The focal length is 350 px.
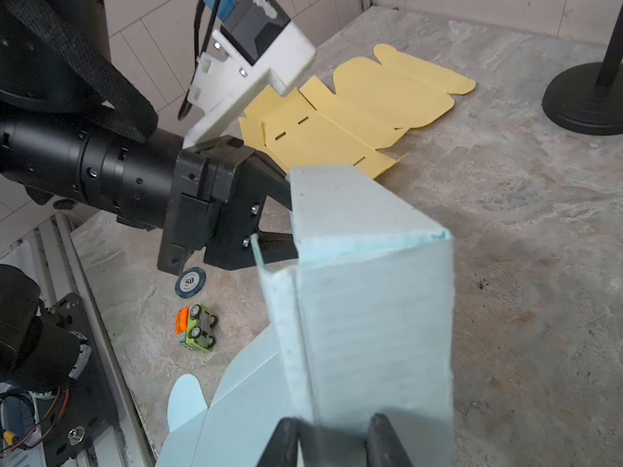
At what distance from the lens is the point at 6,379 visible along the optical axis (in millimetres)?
331

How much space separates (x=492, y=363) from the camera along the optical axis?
0.932 feet

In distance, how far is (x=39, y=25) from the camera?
15.7 cm

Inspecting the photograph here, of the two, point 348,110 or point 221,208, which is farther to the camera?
point 348,110

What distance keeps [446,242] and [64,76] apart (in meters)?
0.20

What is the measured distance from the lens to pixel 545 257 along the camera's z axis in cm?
32.1

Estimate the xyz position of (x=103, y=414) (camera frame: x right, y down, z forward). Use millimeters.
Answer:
(-208, 171, 356)

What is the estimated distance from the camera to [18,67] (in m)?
0.17

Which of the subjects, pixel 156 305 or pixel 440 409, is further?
pixel 156 305

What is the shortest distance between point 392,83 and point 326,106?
0.356 feet

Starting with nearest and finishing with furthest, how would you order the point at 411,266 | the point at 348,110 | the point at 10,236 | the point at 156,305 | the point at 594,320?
the point at 411,266, the point at 594,320, the point at 156,305, the point at 348,110, the point at 10,236

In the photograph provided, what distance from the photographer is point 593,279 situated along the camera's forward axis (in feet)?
0.97

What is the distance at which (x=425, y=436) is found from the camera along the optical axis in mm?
90

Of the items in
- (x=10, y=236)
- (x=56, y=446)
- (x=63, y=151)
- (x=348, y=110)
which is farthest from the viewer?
(x=10, y=236)

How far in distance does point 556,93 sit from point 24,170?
1.722 feet

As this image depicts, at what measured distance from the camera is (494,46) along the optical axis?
0.53 metres

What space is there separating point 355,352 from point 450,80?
52.4cm

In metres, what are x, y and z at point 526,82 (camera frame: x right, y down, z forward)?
(0.296, -0.193, 0.465)

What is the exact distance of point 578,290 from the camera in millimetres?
295

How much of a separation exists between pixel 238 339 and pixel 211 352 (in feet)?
0.10

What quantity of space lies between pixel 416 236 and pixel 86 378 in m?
0.44

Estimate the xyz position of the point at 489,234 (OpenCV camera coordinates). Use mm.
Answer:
(186, 2, 353)

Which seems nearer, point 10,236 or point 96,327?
point 96,327
